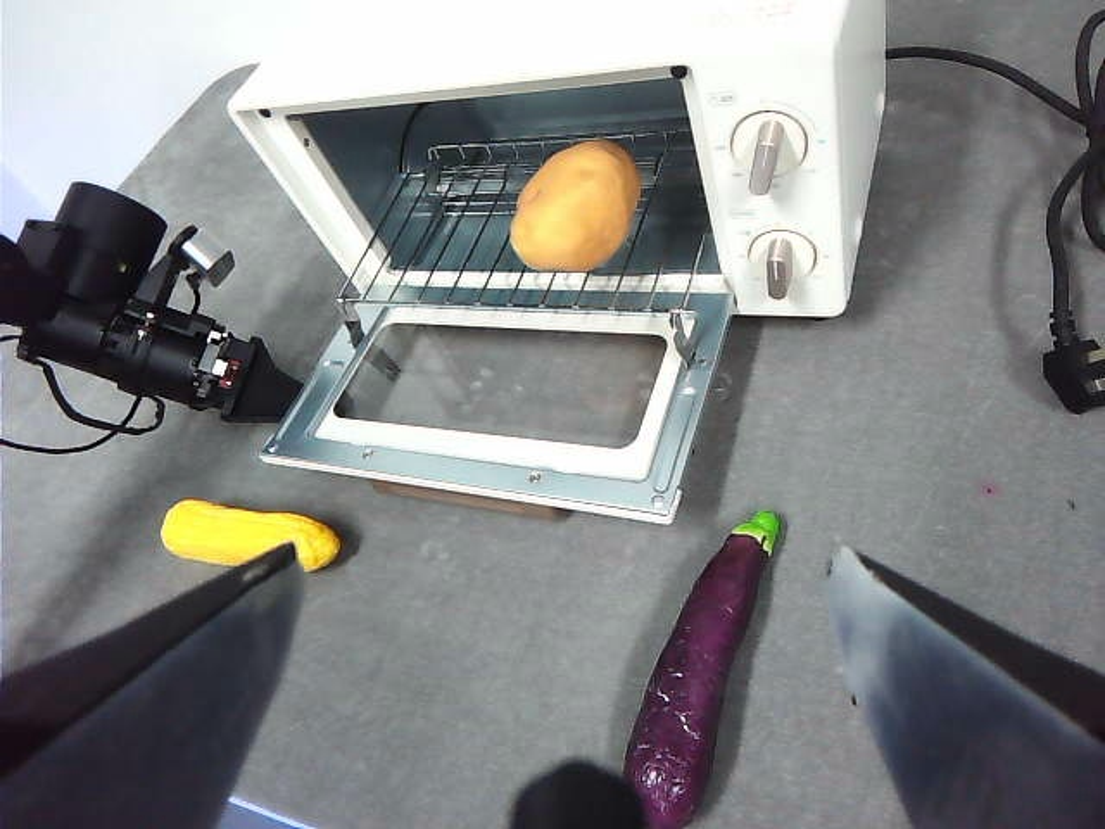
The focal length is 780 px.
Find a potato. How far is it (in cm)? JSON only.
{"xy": [577, 206], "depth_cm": 44.0}
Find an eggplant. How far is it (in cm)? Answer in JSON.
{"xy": [669, 752], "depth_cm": 34.3}
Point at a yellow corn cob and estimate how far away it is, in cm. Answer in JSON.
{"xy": [201, 531], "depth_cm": 51.1}
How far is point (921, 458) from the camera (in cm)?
42.8
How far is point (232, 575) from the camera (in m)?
0.11
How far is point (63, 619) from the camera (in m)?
0.55
